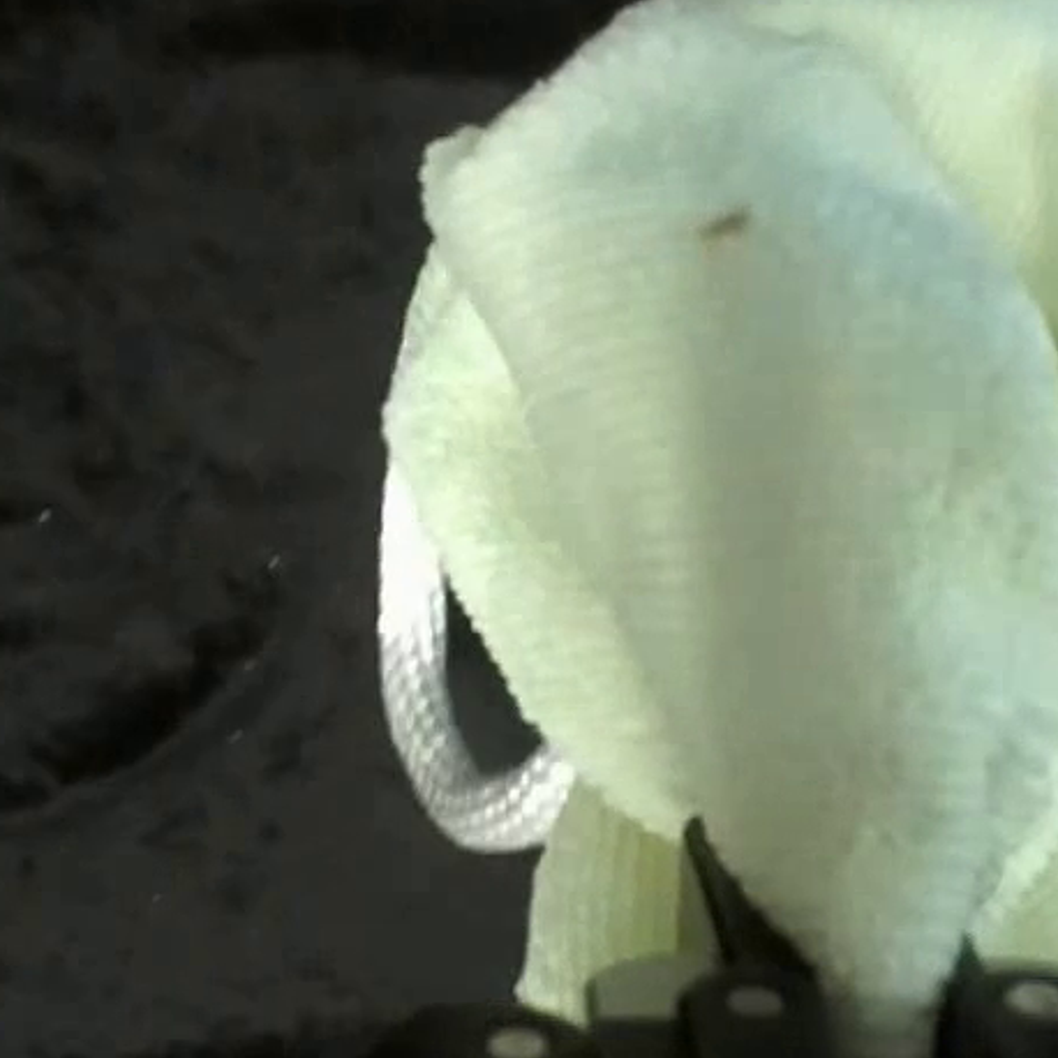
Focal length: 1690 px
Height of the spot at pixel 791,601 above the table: 208 millimetres
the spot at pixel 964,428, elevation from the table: 201 millimetres
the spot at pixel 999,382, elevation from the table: 197 millimetres
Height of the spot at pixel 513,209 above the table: 182 millimetres
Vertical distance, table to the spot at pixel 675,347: 193 millimetres
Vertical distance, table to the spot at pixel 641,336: 191 millimetres
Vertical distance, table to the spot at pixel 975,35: 165 millimetres
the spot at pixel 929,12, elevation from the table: 164 millimetres
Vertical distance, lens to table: 344 millimetres
